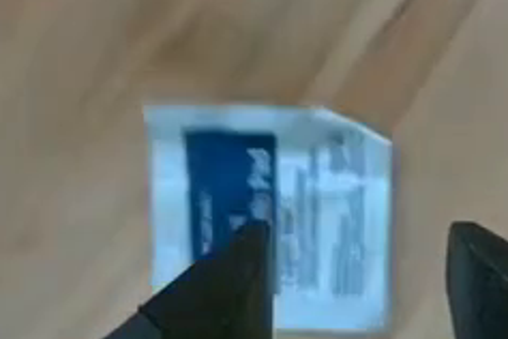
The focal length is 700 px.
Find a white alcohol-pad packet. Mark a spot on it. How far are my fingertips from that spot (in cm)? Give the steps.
Where the fingertips would meet: pixel (366, 258), depth ≈ 11.0 cm
White alcohol-pad packet: pixel (286, 166), depth ≈ 15.2 cm
Forward = object depth - fingertip depth = 15.2 - 11.0 = 4.2 cm
Right of the fingertips ≈ -1.4 cm
Down from the fingertips ≈ -1.3 cm
Straight-line distance = √(forward² + right² + down²) = √(4.2² + (-1.4)² + (-1.3)²) = 4.6 cm
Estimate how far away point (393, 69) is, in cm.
14.7
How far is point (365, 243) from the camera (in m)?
0.158
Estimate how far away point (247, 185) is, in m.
0.153
